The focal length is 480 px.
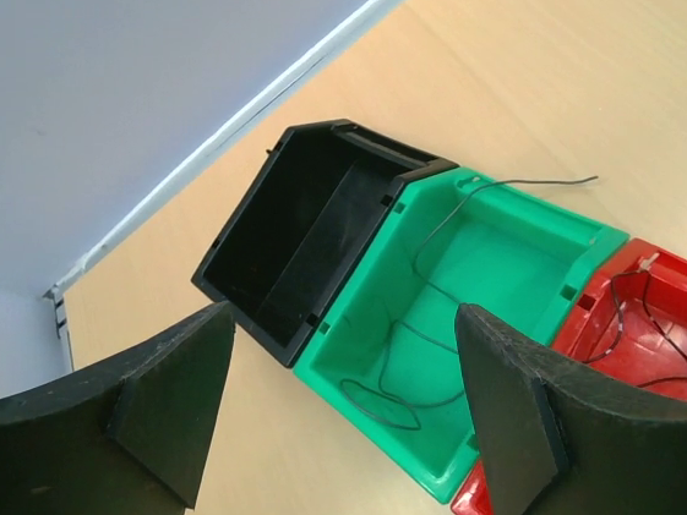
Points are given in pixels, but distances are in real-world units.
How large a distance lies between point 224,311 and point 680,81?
34.1 centimetres

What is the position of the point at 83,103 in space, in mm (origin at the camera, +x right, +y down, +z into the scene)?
(-243, -144, 456)

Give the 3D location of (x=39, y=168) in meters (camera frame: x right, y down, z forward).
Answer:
(-0.305, -0.090, 0.490)

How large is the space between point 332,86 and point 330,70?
0.02m

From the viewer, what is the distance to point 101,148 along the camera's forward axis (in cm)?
50.2

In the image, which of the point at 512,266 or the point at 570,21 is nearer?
the point at 512,266

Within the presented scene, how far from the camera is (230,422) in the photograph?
40.9 cm

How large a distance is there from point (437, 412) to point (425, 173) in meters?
0.16

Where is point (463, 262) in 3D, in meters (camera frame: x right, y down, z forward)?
(0.088, 0.004, 0.347)

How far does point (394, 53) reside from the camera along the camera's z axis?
446 mm

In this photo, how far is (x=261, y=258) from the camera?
15.65 inches

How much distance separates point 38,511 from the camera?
6.6cm

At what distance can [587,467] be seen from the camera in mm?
64

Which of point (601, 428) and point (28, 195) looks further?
point (28, 195)

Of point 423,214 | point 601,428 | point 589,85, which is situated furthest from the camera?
point 589,85

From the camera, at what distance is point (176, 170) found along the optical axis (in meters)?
0.56

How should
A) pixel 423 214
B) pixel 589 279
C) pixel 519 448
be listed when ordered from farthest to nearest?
pixel 423 214, pixel 589 279, pixel 519 448

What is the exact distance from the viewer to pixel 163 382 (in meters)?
0.10

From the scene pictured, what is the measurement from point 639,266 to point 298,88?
1.229 ft

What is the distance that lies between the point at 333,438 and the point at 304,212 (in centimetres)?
18.3

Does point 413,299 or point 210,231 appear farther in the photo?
point 210,231

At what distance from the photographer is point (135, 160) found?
0.53 m

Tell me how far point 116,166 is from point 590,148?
464 millimetres
